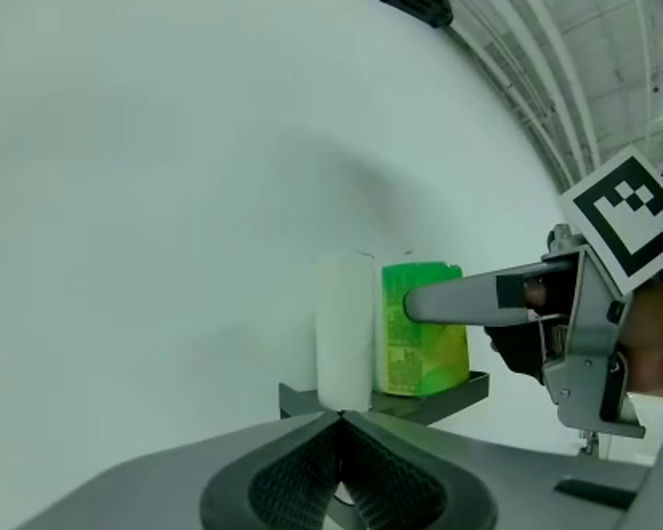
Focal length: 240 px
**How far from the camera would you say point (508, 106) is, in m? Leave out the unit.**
1.13

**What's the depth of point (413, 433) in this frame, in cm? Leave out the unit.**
7

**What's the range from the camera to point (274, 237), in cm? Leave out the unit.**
21

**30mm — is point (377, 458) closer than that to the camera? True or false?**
false

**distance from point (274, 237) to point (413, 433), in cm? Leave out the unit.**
18

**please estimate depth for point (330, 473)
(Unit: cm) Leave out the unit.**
8

